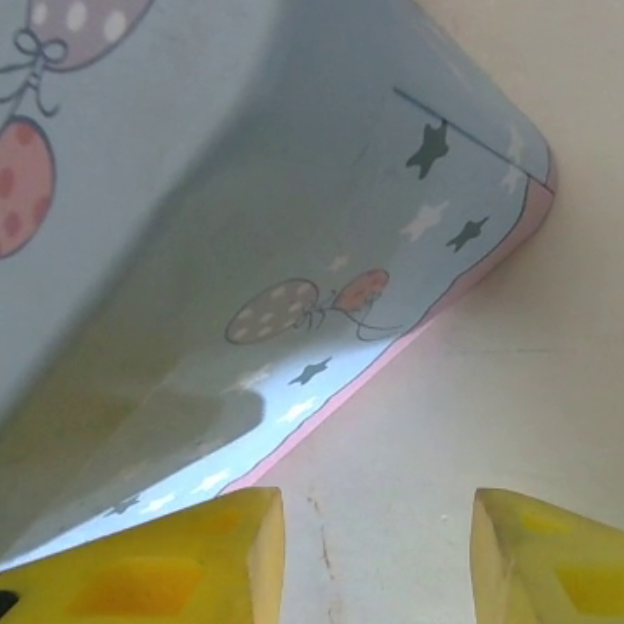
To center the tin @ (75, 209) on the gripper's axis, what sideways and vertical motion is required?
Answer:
Left 2.4 centimetres; up 5.3 centimetres
